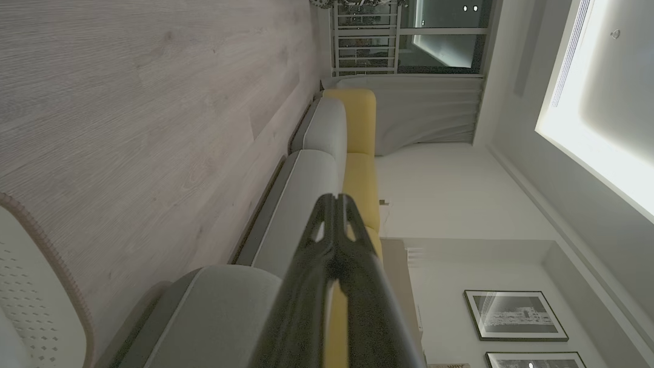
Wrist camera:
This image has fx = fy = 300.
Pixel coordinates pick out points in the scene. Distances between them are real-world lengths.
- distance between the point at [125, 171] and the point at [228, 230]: 0.57 m
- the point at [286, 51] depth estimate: 1.97 m
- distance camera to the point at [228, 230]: 1.18 m
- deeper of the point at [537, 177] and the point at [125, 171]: the point at [537, 177]
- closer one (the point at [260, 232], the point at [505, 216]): the point at [260, 232]
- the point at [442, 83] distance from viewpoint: 3.57 m
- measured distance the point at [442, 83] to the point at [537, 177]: 1.55 m
